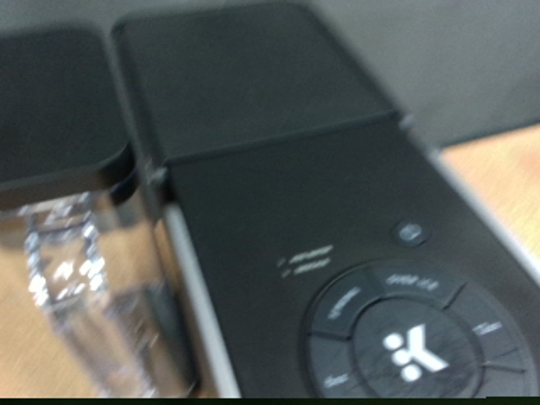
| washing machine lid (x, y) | No washing machine lid in view |
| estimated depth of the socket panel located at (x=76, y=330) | Not found |
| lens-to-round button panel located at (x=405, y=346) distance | 0.16 metres |
